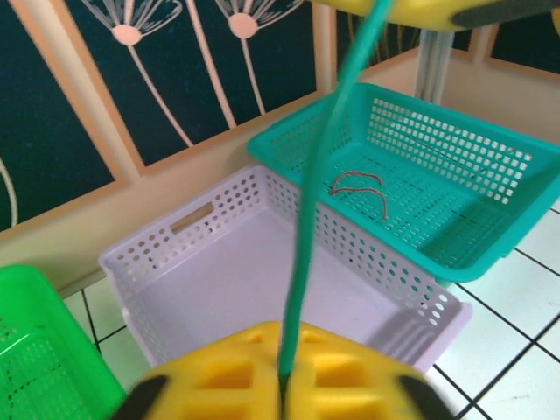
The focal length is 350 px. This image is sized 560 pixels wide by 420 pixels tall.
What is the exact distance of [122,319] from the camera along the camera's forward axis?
1.472ft

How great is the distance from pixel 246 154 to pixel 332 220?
0.722 ft

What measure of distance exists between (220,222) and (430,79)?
0.524m

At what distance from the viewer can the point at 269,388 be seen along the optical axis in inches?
2.40

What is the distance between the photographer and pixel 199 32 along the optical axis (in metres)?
0.432

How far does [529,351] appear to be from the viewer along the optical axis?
0.355 metres

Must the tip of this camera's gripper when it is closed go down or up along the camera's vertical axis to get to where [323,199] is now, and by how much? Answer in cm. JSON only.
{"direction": "up", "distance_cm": 4.9}

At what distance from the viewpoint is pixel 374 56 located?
0.617 meters

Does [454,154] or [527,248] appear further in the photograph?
[454,154]

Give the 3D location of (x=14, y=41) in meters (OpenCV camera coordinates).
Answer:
(-0.262, -0.169, 0.340)

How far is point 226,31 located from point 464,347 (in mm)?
472

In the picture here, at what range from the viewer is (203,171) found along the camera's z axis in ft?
1.789

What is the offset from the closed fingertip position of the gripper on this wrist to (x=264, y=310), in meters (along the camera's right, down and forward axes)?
(-0.018, 0.087, 0.332)

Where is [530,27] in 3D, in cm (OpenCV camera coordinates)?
(39.6, -28.9, 53.8)

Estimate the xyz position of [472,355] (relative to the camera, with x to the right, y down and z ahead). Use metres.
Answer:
(0.203, 0.150, 0.359)

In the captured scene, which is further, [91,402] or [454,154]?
[454,154]

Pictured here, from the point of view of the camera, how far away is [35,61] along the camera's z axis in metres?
0.358

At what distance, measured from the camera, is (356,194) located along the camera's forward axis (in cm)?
55.3

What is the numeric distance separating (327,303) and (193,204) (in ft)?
0.714

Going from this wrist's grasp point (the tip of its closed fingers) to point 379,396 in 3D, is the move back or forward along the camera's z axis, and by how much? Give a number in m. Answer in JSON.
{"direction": "back", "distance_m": 0.035}

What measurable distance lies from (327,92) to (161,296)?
0.425 meters

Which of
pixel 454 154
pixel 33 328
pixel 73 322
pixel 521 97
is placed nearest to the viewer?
pixel 73 322

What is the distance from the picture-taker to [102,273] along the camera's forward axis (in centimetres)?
52.6

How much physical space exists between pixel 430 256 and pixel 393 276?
0.327 ft

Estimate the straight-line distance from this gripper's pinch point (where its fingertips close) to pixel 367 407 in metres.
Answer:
0.038

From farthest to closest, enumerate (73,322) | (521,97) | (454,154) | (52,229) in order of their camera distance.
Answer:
(521,97) > (454,154) > (52,229) > (73,322)

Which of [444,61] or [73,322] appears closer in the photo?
[73,322]
